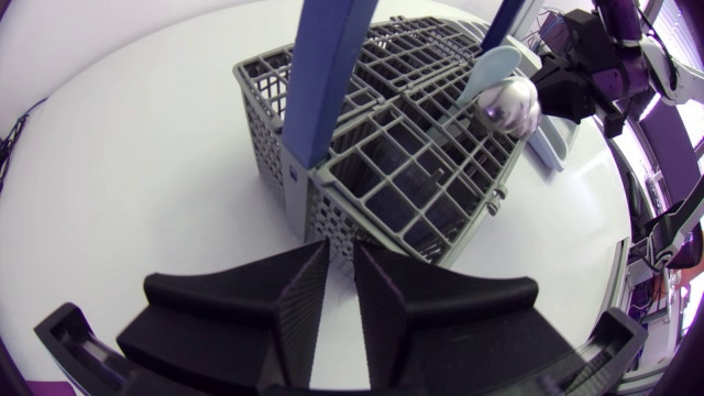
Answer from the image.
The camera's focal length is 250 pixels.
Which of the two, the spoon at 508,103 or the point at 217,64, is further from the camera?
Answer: The point at 217,64
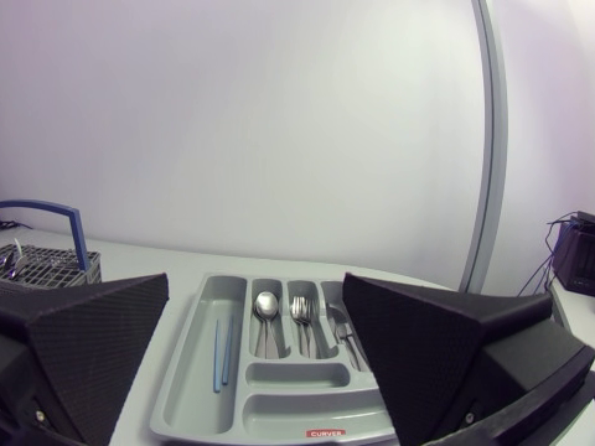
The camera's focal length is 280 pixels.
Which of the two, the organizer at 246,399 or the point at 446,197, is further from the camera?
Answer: The point at 446,197
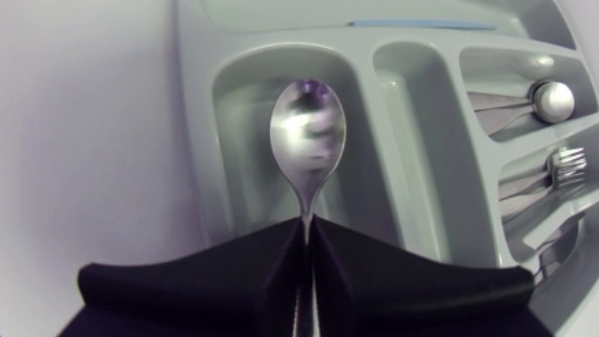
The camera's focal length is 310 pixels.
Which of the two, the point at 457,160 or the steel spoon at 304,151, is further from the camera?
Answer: The point at 457,160
